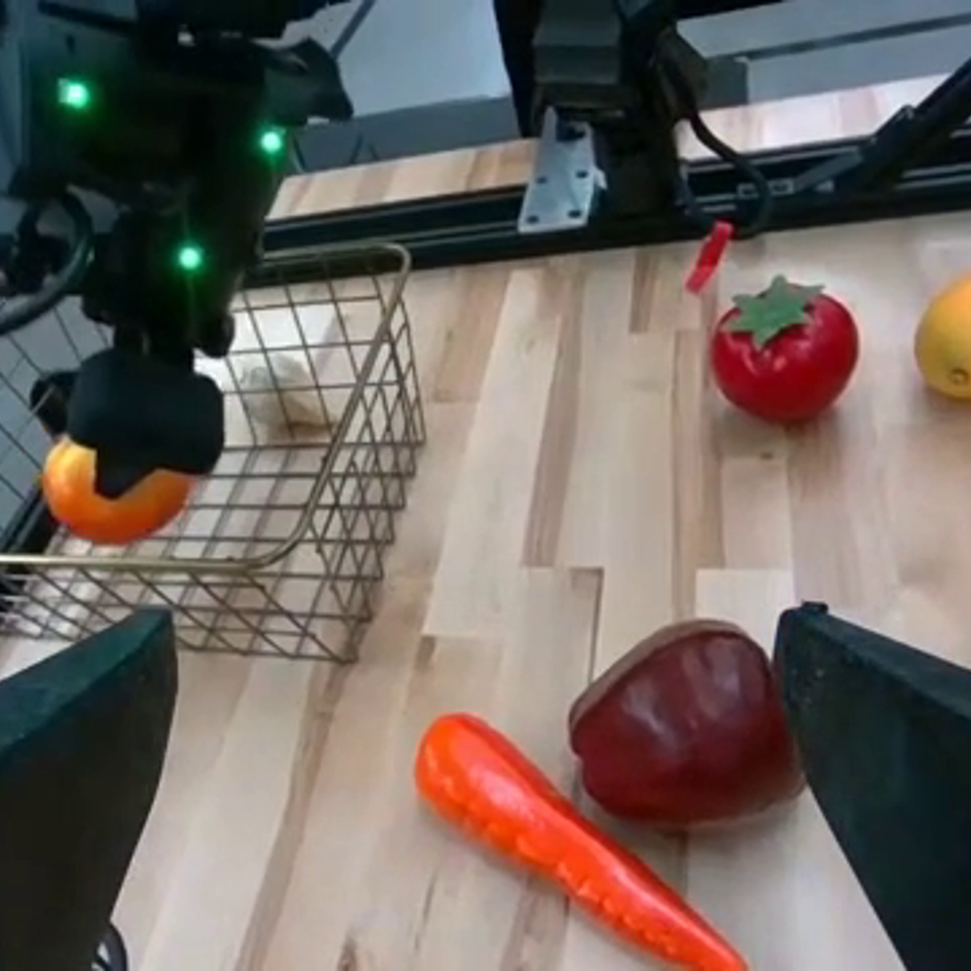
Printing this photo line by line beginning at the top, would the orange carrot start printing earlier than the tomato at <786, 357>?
no

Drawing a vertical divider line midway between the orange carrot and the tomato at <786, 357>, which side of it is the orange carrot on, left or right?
left

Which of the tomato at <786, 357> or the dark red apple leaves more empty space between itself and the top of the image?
the dark red apple

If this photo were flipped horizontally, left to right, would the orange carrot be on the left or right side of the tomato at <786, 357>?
right

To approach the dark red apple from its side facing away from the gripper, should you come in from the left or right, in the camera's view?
right

